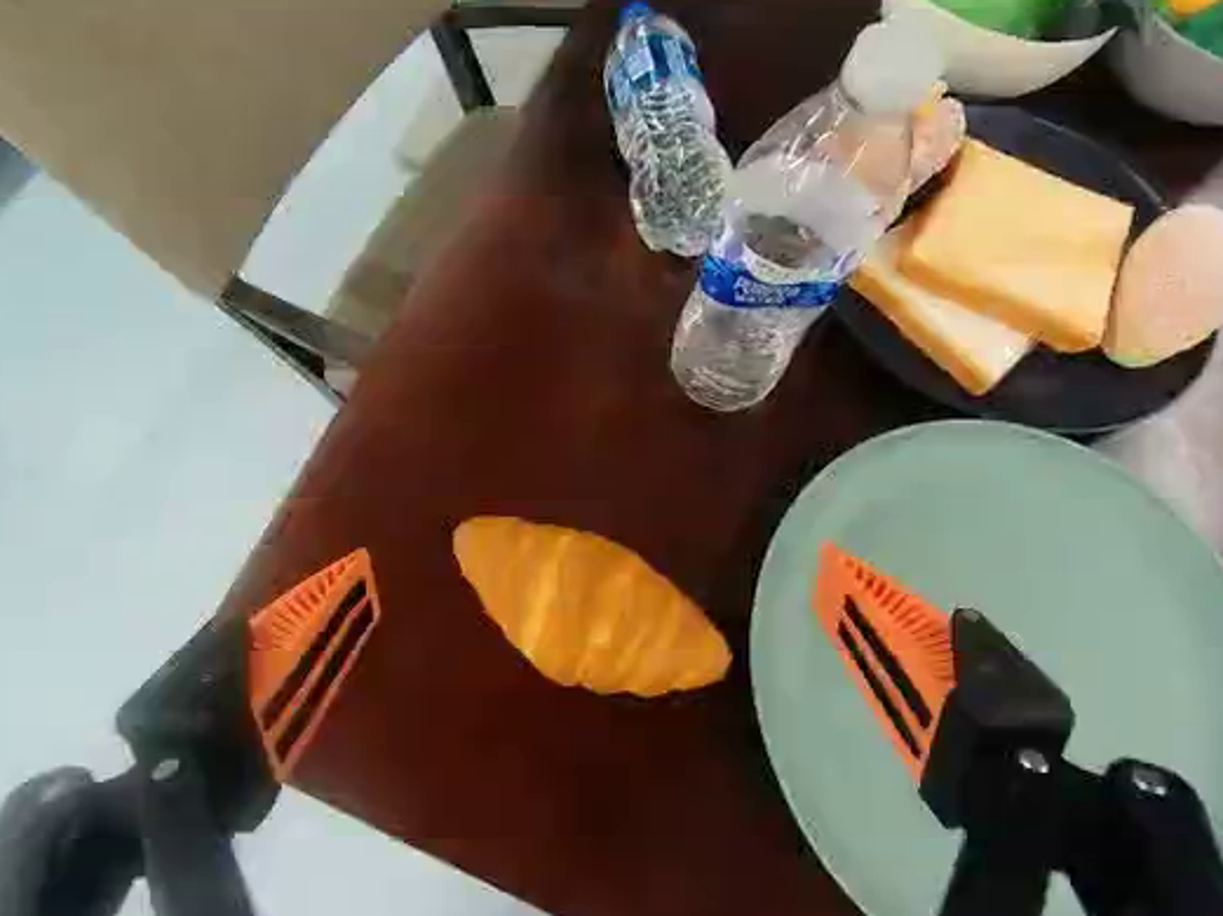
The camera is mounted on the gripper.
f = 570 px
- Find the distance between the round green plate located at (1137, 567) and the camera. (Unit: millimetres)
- Around 291 millimetres
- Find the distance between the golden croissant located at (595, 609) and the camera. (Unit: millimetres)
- Around 250 millimetres
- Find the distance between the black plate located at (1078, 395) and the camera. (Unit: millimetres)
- Around 326 millimetres
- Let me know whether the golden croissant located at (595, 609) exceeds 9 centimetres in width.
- No
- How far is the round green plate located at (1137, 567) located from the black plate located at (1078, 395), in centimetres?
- Around 10.0 centimetres
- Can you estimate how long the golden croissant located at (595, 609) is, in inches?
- Around 5.1 inches
